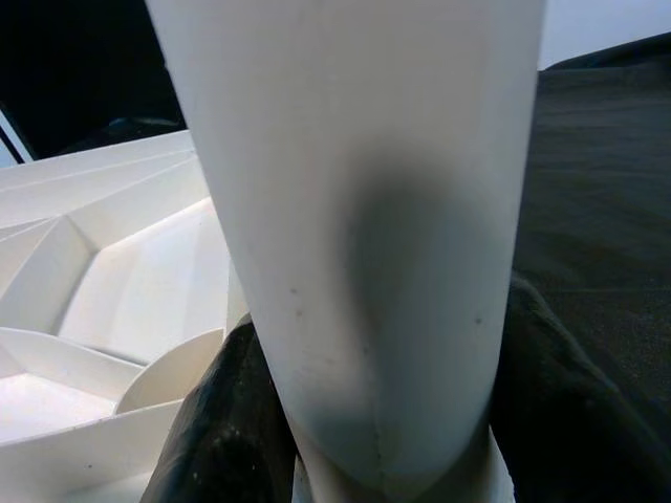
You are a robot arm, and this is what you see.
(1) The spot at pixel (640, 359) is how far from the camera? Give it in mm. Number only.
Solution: 237
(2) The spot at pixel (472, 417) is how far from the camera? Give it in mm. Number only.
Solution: 62
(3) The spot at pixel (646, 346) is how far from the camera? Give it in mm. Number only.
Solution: 245
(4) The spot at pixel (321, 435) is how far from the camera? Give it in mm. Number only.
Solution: 61
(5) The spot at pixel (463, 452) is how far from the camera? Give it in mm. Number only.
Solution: 64
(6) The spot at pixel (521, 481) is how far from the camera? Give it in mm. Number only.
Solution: 63
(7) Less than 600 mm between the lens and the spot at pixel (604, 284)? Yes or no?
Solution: yes
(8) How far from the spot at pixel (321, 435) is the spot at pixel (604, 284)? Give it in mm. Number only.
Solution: 299
